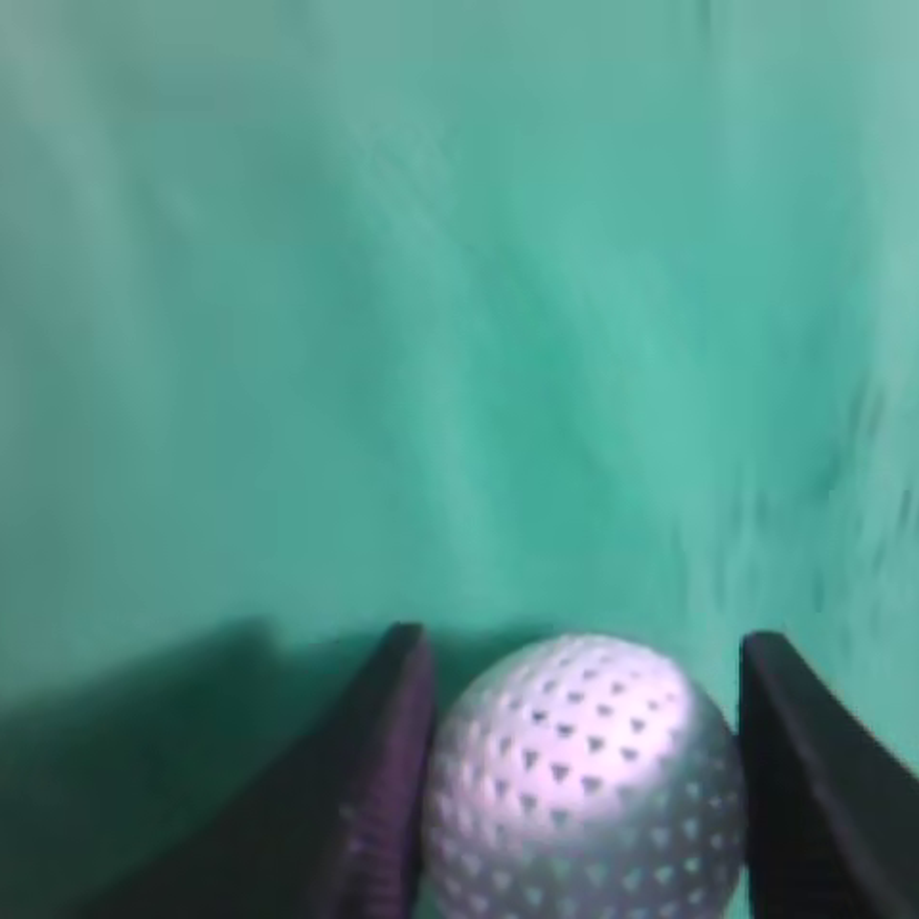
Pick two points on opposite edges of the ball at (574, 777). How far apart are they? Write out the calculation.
True size ≈ 3.5 cm
Edges: (427, 777), (741, 777)
Size in pixels = 741 - 427 = 314 px
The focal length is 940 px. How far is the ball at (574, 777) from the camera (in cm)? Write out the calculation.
Depth = focal length · true size / size in pixels = 940 · 3.5 / 314 = 10.5 cm
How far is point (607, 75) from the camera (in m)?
0.15
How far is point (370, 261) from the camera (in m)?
0.16
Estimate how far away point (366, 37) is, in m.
0.15
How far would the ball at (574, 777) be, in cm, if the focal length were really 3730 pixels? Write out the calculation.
Depth = focal length · true size / size in pixels = 3730 · 3.5 / 314 = 41.6 cm
